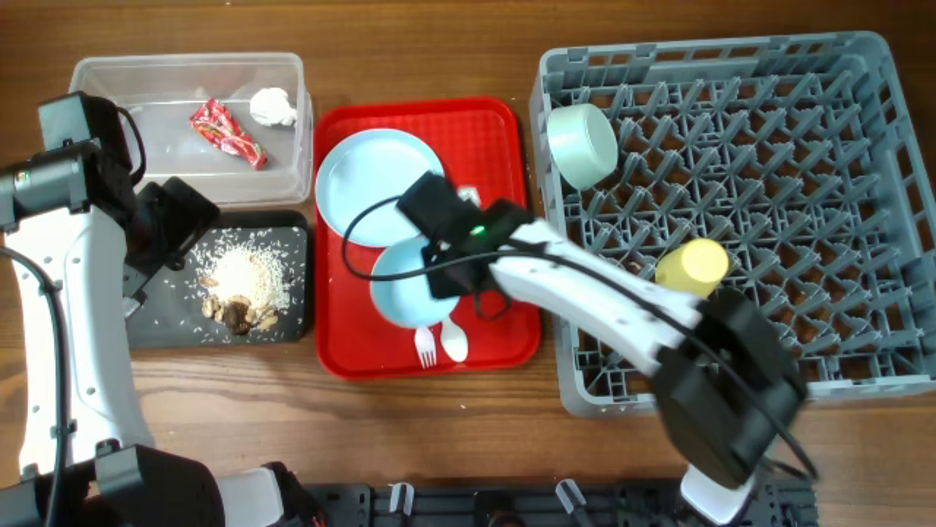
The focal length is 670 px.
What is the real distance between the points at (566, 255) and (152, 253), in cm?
38.3
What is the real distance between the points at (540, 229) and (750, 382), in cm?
20.5
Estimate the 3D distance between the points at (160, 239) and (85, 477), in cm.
26.0
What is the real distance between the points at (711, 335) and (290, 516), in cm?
46.4
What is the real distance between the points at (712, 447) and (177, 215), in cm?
52.6
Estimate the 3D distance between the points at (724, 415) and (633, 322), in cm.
8.6
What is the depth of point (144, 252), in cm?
60.6
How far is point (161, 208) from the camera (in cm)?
65.8
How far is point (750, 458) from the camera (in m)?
0.468
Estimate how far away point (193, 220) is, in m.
0.659
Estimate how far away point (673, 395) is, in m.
0.435
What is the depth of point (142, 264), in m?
0.633
